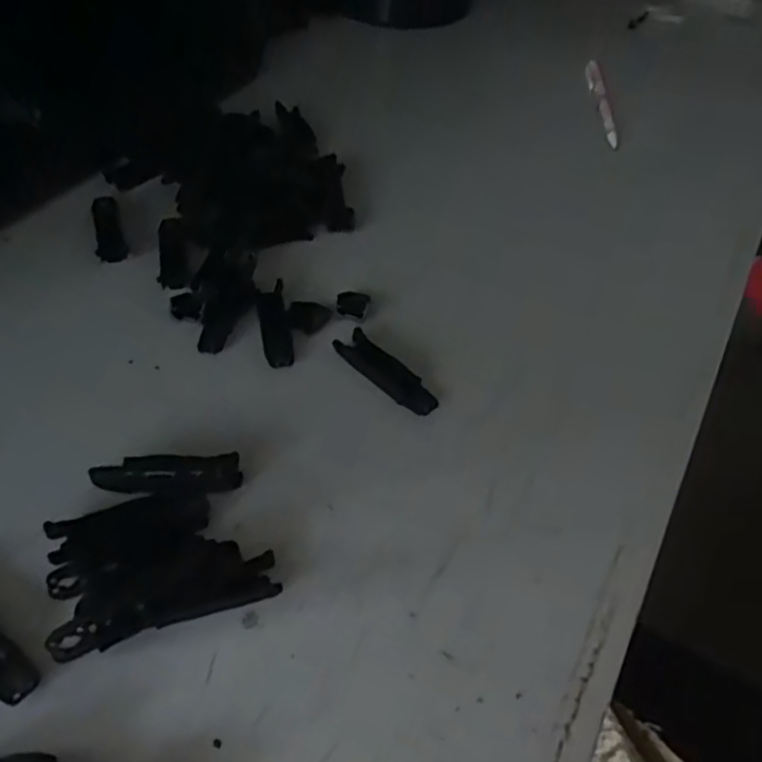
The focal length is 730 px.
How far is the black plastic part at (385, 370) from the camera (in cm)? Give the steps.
Edges: (337, 340), (427, 415)
Real size ≈ 6.1 cm
Apparent size = √((427 − 337)² + (415 − 340)²) = 117 px
Depth = focal length × real size / apparent size = 730 × 6.1 / 117 = 38.1 cm
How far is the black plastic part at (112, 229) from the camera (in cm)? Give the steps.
Edges: (106, 196), (113, 262)
Real size ≈ 4.1 cm
Apparent size = √((113 − 106)² + (262 − 196)²) = 66 px
Depth = focal length × real size / apparent size = 730 × 4.1 / 66 = 45.3 cm
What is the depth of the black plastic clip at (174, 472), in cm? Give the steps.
Edges: (90, 478), (242, 472)
Real size ≈ 6.7 cm
Apparent size = √((242 − 90)² + (478 − 472)²) = 152 px
Depth = focal length × real size / apparent size = 730 × 6.7 / 152 = 32.2 cm
